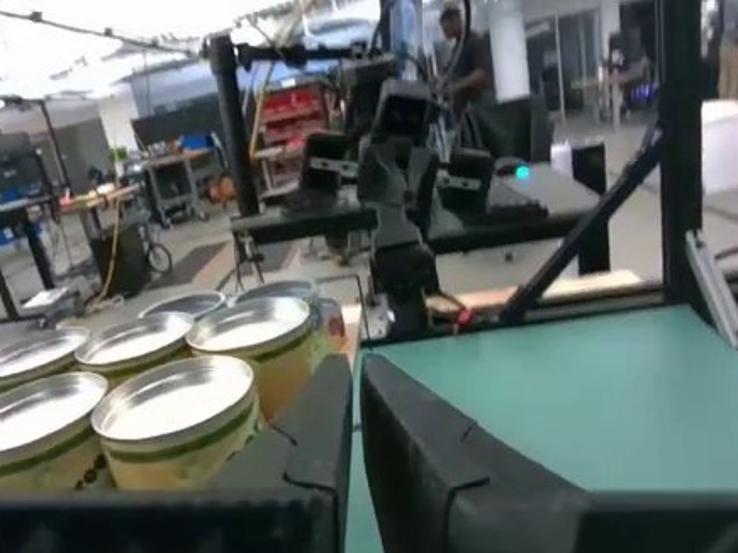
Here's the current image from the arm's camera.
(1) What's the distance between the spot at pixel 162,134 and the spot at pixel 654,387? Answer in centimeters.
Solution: approx. 519.9 centimeters
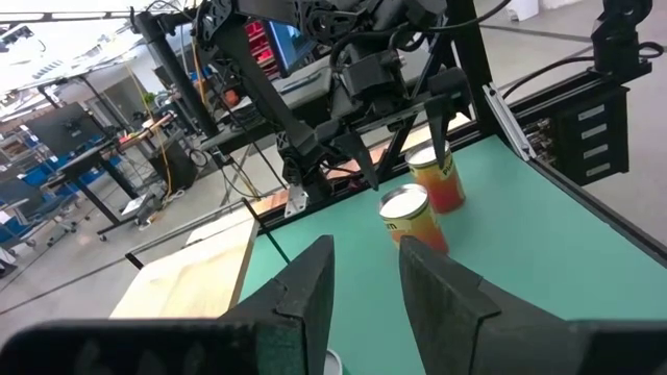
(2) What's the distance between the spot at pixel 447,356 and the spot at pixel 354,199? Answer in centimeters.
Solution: approx. 61.0 centimeters
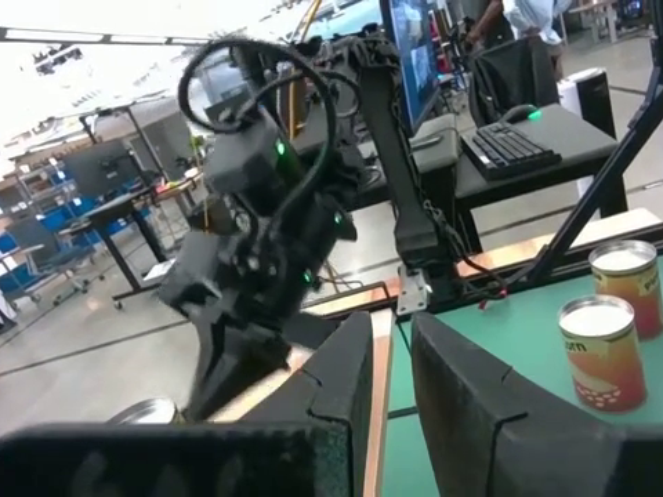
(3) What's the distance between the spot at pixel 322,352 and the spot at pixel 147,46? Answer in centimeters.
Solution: approx. 561.9 centimeters
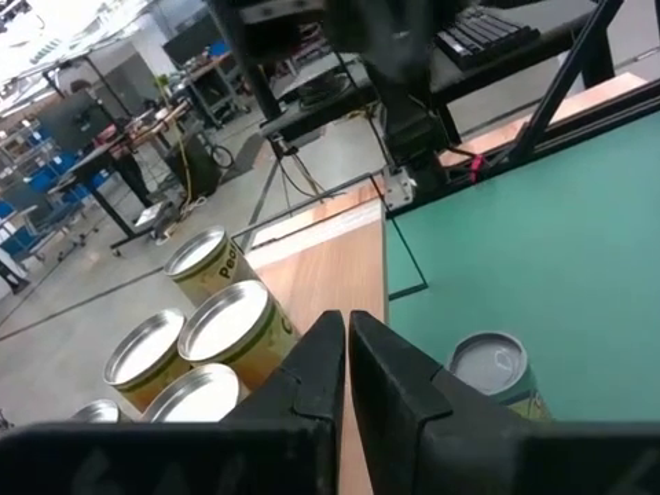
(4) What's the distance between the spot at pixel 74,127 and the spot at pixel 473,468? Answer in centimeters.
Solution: approx. 449.6 centimeters
